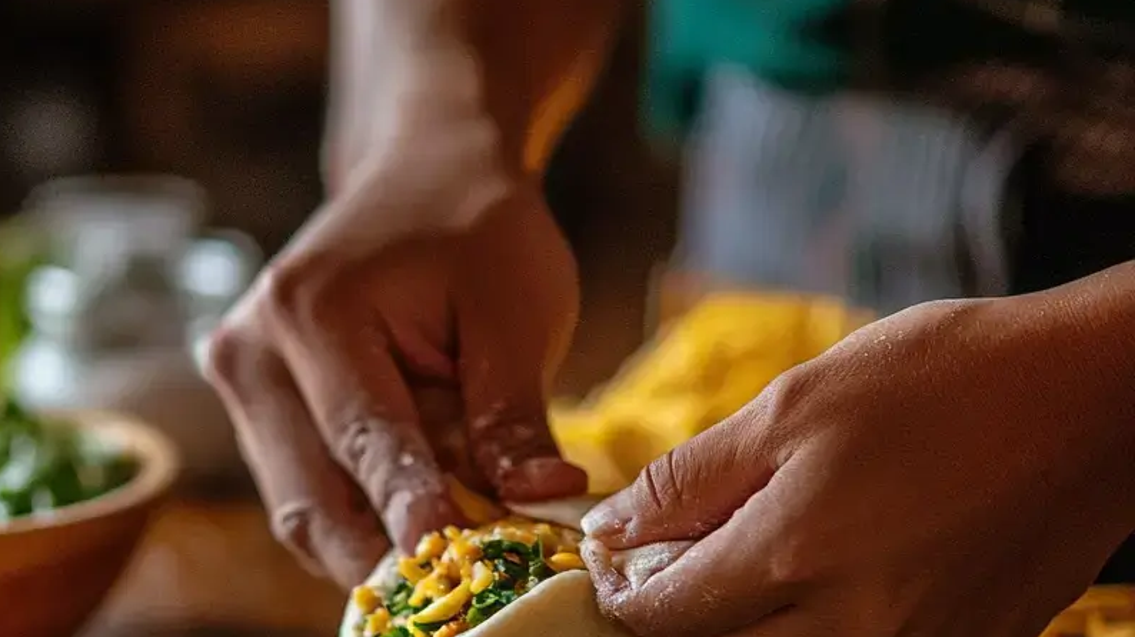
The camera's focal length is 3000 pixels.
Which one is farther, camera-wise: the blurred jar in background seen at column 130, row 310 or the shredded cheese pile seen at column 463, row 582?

The blurred jar in background.

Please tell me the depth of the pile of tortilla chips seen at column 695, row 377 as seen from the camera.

About 100.5cm.

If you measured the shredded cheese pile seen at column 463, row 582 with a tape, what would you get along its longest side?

About 5.9cm.

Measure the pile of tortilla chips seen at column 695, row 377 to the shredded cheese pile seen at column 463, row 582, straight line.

About 27.5cm.

